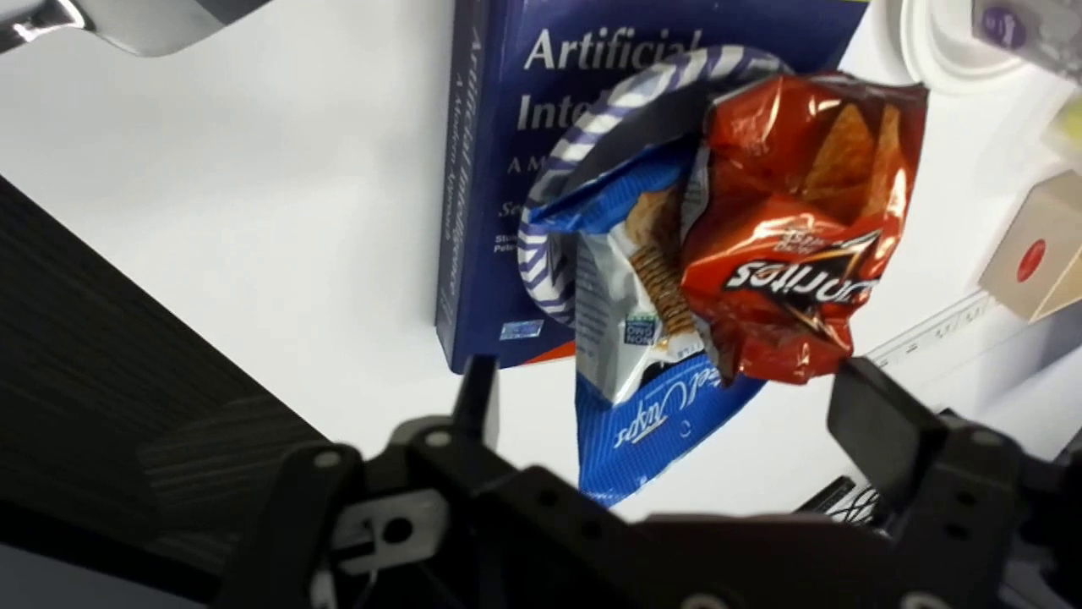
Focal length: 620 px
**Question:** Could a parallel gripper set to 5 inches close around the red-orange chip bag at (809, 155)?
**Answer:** Yep

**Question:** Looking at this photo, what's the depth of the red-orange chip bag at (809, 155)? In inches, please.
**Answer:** Estimated at 9 inches.

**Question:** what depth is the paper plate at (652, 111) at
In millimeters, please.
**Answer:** The camera is 249 millimeters from the paper plate at (652, 111).

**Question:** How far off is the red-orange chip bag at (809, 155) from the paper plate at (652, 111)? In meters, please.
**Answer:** Around 0.06 meters.

